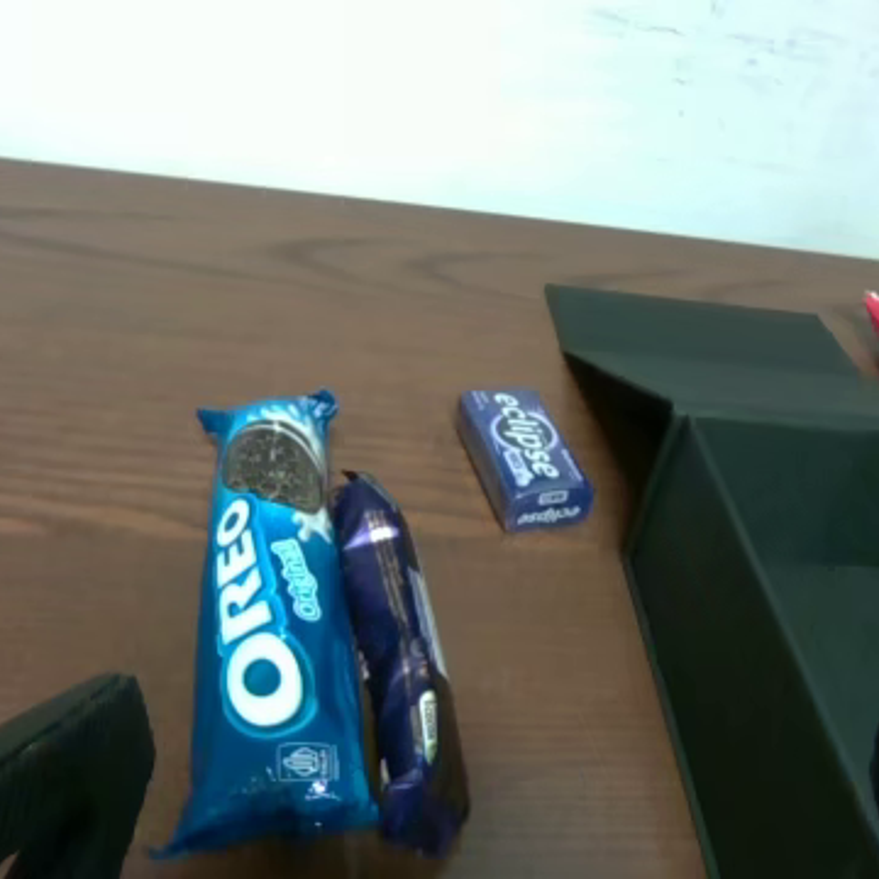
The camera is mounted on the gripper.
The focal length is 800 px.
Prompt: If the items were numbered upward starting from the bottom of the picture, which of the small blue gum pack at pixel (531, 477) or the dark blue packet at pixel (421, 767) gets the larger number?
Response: the small blue gum pack

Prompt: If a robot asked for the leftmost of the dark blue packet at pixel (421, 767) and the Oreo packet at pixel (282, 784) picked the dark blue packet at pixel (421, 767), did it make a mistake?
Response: yes

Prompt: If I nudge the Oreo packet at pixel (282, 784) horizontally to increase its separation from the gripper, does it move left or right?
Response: left

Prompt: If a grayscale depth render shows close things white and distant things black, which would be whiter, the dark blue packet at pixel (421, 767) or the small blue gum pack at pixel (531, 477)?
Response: the dark blue packet

